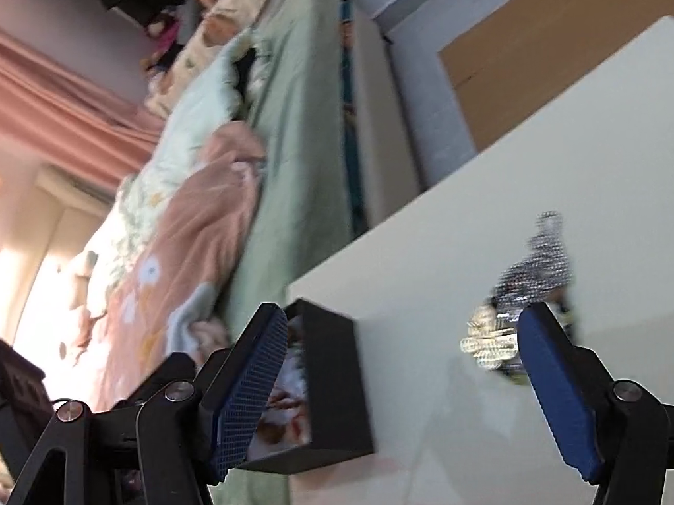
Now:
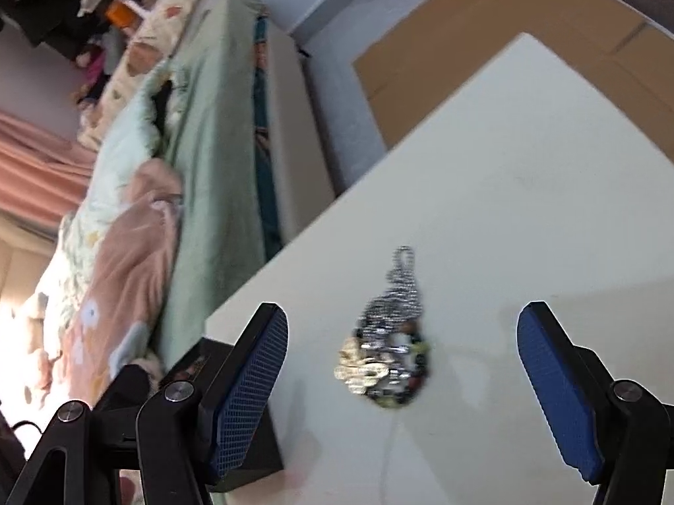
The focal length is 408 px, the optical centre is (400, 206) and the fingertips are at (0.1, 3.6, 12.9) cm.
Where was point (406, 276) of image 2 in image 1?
[552, 242]
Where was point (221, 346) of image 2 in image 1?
[319, 308]
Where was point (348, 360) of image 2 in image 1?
[480, 331]
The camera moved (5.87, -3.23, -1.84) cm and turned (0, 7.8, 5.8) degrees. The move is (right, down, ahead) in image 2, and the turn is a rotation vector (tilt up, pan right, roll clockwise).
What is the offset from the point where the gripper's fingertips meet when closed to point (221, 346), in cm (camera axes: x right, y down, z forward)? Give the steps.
Match in image 1: (319, 308)
Lens distortion: too large to triangulate
Depth by eye ~ 31.0 cm
Right of the camera ~ -15.2 cm
Down from the camera ~ 12.0 cm
Offset = (right, down, depth) - fingertips = (-15.2, 12.0, 31.0) - (0.1, 3.6, 12.9) = (-15.3, 8.4, 18.1) cm
Would closing now pinch that exact spot? no
